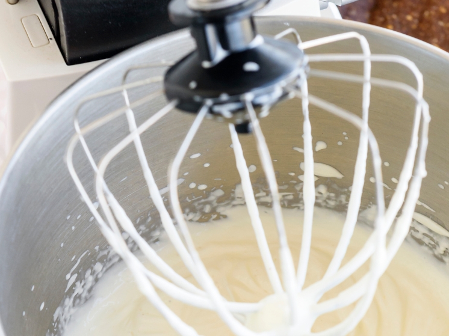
* **the mixer attachment hub depth from viewpoint:** 358 mm
